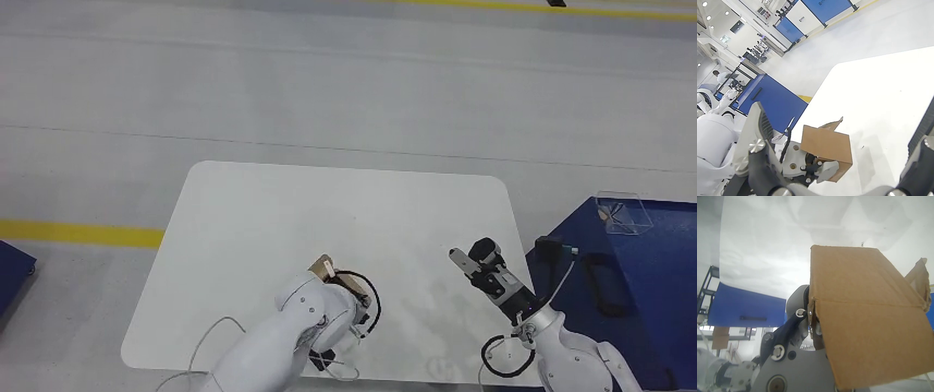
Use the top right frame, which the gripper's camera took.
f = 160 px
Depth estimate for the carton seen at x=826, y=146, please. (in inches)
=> Maybe 12.6 inches.
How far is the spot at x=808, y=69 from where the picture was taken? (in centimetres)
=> 348.2 centimetres from the camera.
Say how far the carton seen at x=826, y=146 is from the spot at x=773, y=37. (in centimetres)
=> They're about 569.3 centimetres apart.
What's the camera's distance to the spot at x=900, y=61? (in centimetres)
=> Its depth is about 54.5 centimetres.
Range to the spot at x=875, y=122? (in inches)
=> I'd say 18.5 inches.
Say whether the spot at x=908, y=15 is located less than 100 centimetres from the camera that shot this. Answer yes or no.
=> No.
